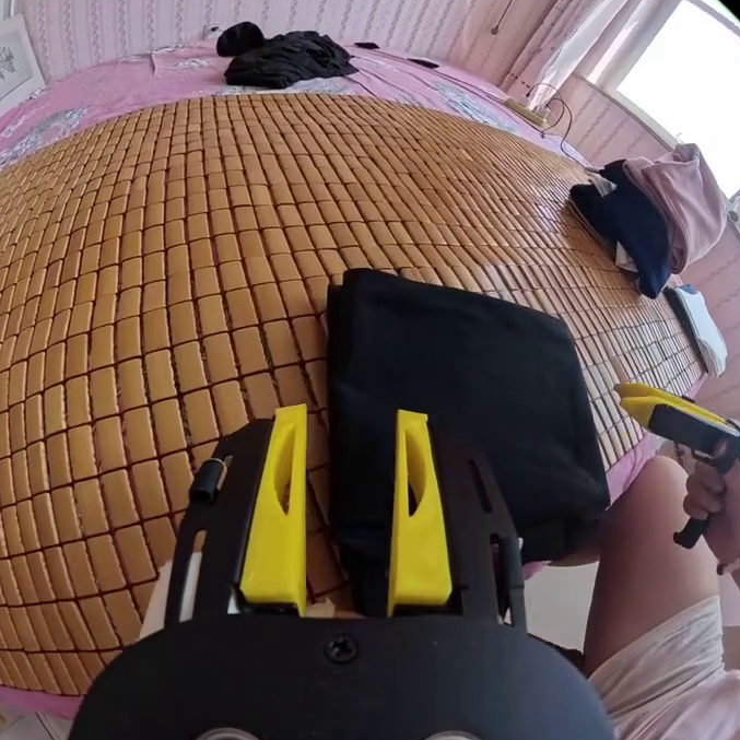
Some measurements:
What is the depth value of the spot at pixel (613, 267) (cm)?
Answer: 50.0cm
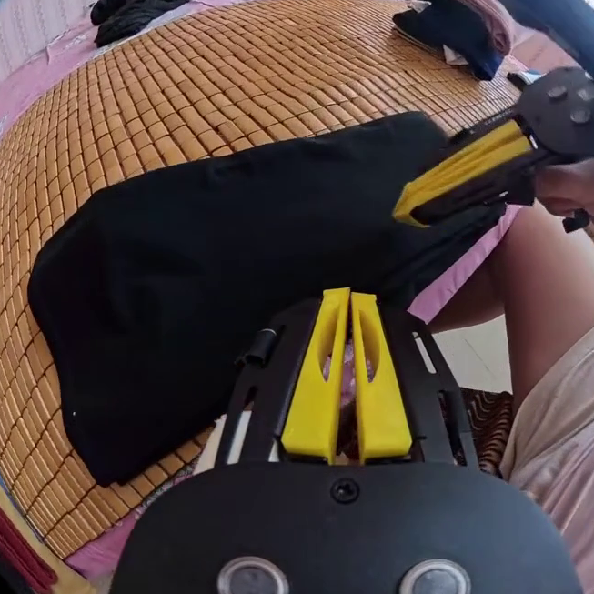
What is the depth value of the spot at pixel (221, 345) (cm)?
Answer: 19.7cm
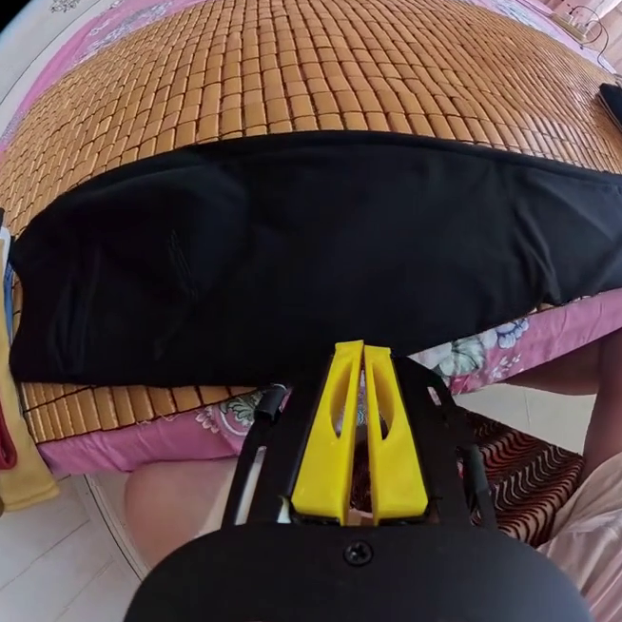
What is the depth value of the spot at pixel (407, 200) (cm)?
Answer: 19.3cm
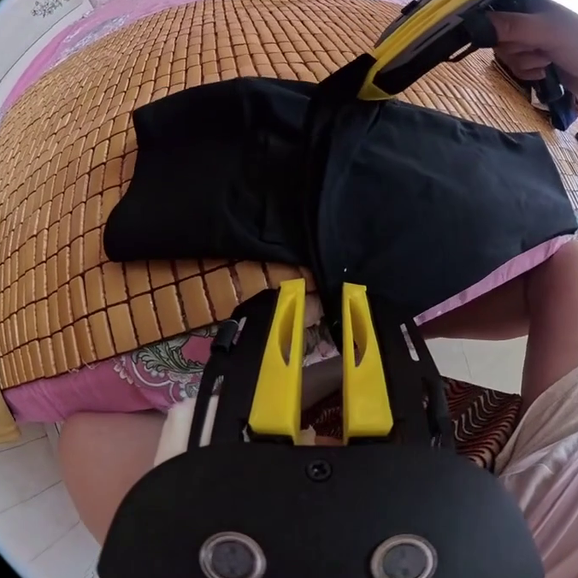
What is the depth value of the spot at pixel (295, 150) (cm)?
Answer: 18.4cm
